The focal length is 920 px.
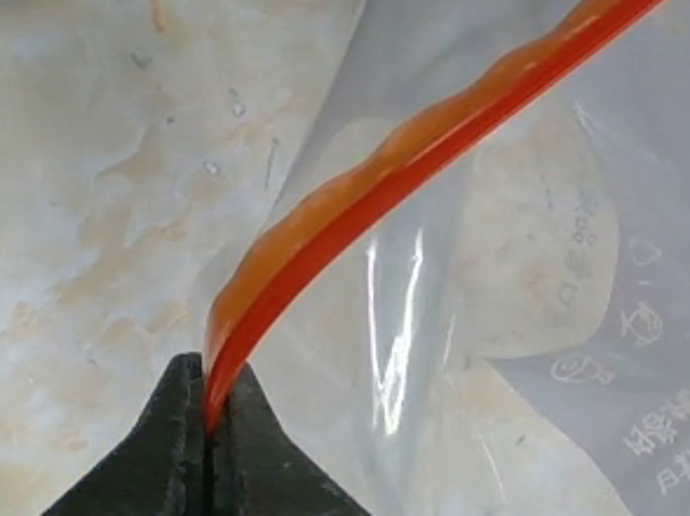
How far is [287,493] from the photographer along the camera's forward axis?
0.091 meters

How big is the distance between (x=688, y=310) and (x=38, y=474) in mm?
258

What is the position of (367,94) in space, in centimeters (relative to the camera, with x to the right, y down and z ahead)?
(0.7, -6.0, 34.6)

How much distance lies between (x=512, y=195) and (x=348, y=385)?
0.313ft

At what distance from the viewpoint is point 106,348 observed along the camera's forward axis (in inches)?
13.02

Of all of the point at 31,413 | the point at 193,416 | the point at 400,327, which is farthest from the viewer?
the point at 400,327

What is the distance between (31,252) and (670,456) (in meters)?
0.260

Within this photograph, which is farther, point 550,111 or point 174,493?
point 550,111

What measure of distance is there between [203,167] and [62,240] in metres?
0.058

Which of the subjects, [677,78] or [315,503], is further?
[677,78]

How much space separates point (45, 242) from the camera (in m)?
0.324

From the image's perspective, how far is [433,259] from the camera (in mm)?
355

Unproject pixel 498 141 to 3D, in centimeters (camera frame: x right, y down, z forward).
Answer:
(5.7, -4.4, 35.8)

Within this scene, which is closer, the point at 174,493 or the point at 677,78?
the point at 174,493

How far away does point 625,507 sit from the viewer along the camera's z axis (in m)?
0.377

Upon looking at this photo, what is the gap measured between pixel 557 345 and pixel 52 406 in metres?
0.194

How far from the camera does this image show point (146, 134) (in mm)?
331

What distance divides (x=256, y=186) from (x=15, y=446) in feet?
0.432

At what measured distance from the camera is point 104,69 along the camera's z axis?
326 millimetres

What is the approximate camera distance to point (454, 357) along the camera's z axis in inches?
14.11

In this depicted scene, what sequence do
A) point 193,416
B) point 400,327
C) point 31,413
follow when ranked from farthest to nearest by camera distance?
1. point 400,327
2. point 31,413
3. point 193,416

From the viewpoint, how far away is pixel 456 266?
357mm

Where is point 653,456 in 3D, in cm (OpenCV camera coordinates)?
(11.9, 7.8, 37.9)
